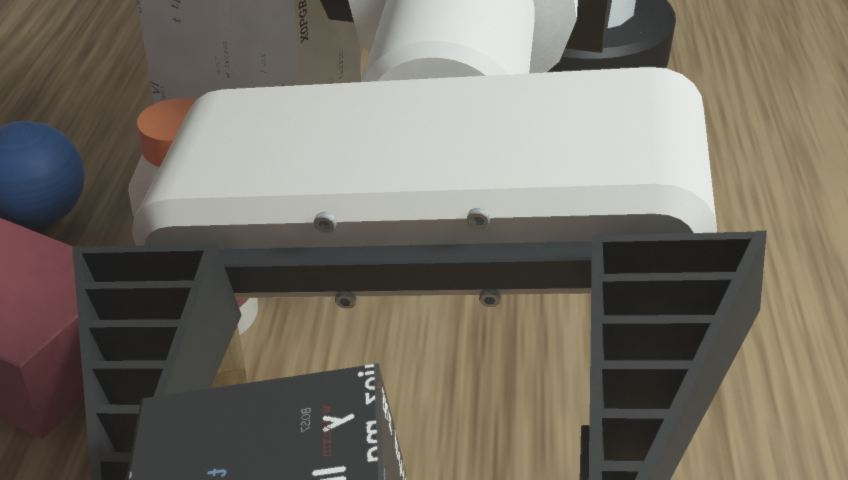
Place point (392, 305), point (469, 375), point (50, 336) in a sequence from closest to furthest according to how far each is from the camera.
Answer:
point (50, 336) → point (469, 375) → point (392, 305)

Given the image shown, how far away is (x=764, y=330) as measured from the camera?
470 mm

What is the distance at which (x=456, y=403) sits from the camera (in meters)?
0.434

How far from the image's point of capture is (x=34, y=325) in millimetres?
406

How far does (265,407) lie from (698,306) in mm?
87

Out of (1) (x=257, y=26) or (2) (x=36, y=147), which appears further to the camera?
(2) (x=36, y=147)

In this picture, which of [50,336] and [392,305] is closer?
[50,336]

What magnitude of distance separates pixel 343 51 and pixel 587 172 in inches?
8.83

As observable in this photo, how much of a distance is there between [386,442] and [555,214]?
67 mm

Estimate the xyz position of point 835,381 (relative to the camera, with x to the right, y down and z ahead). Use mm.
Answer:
(172, 59, 447)

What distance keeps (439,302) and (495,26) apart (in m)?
0.218

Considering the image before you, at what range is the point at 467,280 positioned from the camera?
0.234m

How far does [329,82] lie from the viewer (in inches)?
17.10

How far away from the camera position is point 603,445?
0.195 metres

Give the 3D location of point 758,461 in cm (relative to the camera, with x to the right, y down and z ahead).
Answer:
(12.9, 8.6, 41.3)

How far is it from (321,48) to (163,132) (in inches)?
2.75

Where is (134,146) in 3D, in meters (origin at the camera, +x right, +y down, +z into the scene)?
(-0.155, -0.050, 0.572)

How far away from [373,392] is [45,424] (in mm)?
268

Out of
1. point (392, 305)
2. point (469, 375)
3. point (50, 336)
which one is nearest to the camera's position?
point (50, 336)

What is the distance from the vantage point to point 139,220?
24.8 centimetres

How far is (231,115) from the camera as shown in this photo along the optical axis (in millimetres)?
266

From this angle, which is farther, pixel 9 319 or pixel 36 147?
pixel 36 147

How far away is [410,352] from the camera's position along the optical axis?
17.94 inches
